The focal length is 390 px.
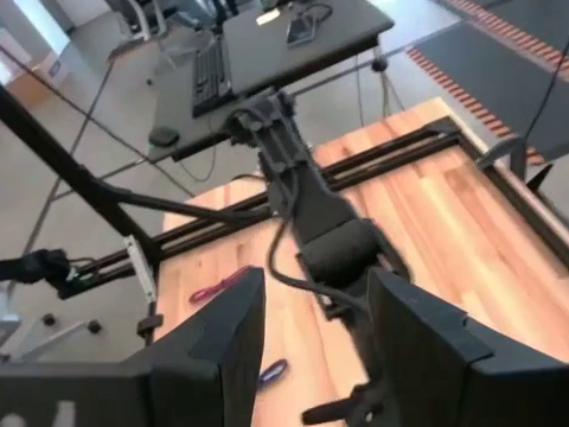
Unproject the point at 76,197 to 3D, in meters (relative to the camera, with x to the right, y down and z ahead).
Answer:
(-1.668, -0.128, 3.079)

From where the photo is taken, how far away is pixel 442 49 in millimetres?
2695

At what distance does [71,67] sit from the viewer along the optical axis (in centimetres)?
538.2

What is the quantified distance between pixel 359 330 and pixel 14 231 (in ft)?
11.442

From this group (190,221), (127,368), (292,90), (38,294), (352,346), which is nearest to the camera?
(127,368)

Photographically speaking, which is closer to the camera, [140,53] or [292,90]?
[292,90]

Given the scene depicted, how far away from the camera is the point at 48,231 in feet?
9.490

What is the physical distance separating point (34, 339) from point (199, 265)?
1.681 metres

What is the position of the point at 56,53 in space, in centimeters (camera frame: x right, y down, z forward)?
(-313.1, -219.0, 525.6)

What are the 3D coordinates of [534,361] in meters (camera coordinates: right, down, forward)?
(0.039, 0.023, 0.060)

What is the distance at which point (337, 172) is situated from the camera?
35.00 inches

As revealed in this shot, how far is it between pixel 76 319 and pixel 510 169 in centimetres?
219.8

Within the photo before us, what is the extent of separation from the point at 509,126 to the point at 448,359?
2.299 metres

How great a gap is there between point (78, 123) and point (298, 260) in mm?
4366

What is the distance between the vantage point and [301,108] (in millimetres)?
2775

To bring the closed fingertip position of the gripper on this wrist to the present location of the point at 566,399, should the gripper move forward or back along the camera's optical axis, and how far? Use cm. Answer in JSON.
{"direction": "back", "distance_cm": 6.6}

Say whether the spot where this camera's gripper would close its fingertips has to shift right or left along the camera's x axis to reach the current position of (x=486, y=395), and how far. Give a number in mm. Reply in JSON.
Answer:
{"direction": "right", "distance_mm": 20}

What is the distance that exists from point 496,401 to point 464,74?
109.18 inches

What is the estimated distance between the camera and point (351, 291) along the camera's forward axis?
34.4 cm

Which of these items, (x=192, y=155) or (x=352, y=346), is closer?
(x=352, y=346)

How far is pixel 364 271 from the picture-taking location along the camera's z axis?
351mm

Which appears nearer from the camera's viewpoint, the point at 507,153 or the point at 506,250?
the point at 506,250

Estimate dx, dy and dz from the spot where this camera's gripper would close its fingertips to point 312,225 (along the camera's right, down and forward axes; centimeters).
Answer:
(1.6, -0.7, 26.0)

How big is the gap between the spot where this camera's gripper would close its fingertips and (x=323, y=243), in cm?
24.7

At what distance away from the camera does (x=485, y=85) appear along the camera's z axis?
2.278 meters

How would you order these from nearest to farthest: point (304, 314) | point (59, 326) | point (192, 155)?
1. point (304, 314)
2. point (192, 155)
3. point (59, 326)

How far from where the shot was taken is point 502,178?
0.715m
